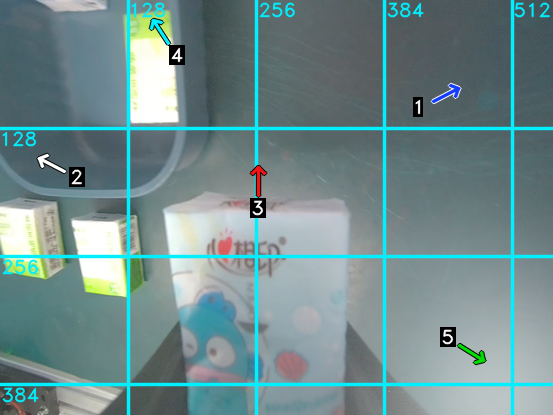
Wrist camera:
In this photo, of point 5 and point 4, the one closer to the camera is point 4.
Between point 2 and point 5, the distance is 398 millimeters.
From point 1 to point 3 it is 152 millimeters.
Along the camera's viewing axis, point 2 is 169 millimeters out.
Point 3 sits 200 millimeters from the camera.
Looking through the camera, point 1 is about 172 millimeters away.
